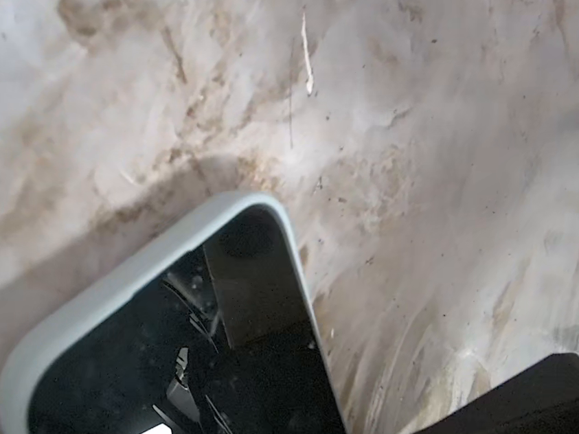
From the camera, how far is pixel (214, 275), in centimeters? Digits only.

9.8

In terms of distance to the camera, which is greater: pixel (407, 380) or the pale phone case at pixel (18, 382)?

pixel (407, 380)

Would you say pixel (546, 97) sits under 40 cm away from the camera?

yep

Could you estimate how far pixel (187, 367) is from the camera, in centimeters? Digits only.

9.3

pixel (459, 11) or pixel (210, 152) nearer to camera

pixel (210, 152)

